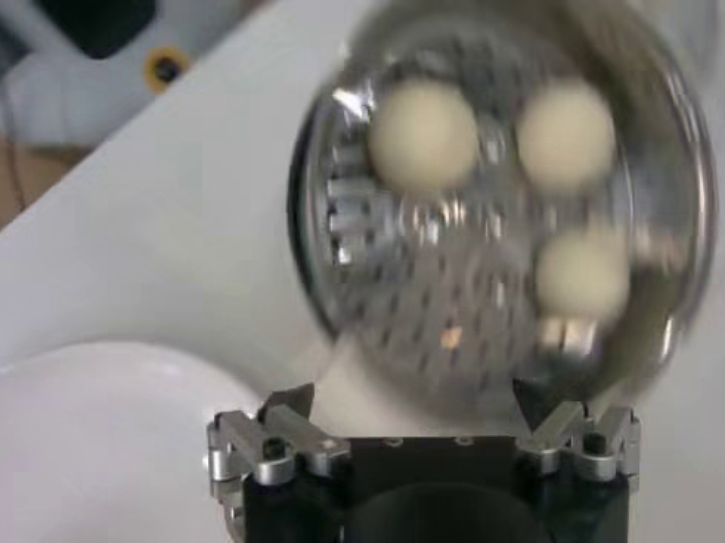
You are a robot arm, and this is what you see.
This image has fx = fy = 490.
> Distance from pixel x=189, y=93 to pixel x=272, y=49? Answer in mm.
88
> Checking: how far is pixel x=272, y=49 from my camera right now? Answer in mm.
470
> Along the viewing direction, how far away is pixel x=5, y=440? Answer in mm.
409
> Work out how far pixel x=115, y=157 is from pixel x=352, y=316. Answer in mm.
262
